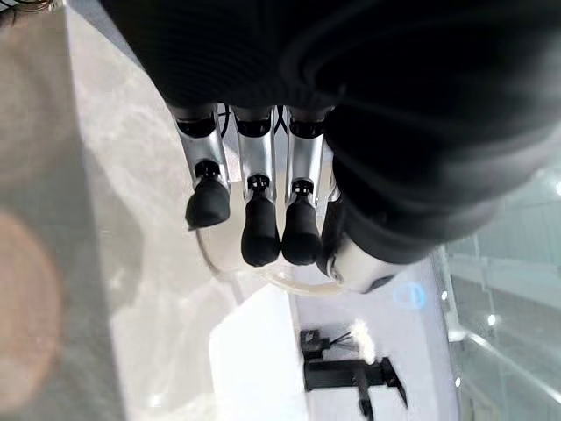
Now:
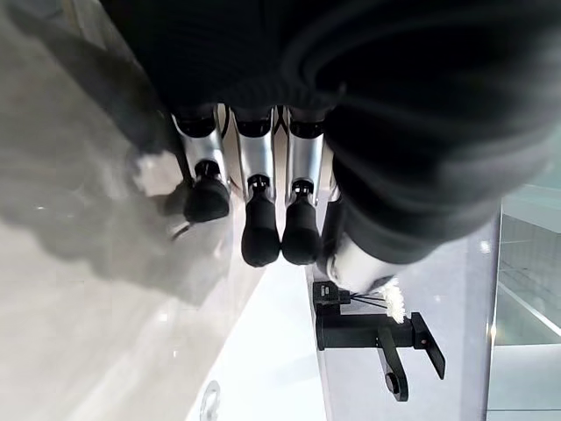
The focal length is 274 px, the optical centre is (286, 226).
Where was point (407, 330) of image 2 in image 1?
[377, 370]
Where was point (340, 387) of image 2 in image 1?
out of view
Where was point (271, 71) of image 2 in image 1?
on the gripper
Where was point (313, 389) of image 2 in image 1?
out of view
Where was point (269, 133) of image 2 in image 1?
on the gripper
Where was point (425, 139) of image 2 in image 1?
on the gripper
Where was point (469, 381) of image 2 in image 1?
out of view
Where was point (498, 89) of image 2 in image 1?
on the gripper
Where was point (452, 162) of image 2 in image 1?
on the gripper
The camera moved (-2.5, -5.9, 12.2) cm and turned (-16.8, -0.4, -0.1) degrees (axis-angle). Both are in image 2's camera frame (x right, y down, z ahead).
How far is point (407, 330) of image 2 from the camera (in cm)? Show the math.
In image 1: (377, 370)
Lens distortion: small
Without the rotation = (377, 370) rotated by (16.8, 0.4, 0.1) degrees = (370, 279)
Shift in y = 279 - 330 = -51 px
Pixels from centre = 279 - 226 = 53 px
Depth = (focal length × move down - pixels from centre × move ahead) / shift = (274 × (-5.9) - 53 × 12.2) / (-51) = (-1616.6 - 646.6) / (-51) = -2263.2 / (-51) = 44.4 cm
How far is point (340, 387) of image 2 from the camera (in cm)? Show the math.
In image 1: out of view, so can't triangulate
Depth by eye ≈ 57.0 cm
